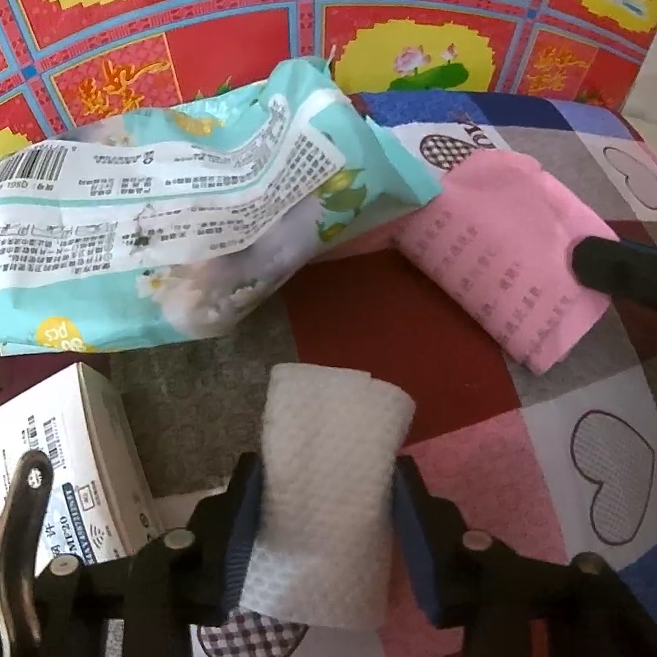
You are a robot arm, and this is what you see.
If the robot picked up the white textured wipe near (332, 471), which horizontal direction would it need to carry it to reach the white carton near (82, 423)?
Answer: left
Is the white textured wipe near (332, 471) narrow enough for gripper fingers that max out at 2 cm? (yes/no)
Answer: no
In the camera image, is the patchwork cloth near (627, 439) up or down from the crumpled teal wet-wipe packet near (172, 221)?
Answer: down
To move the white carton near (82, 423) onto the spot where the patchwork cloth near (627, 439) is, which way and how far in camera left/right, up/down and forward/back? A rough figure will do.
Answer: 19 cm to the right, 1 cm down, 3 cm forward
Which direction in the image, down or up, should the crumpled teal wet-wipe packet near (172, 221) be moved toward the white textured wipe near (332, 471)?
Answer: down
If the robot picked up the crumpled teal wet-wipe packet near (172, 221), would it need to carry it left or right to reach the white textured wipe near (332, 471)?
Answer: right
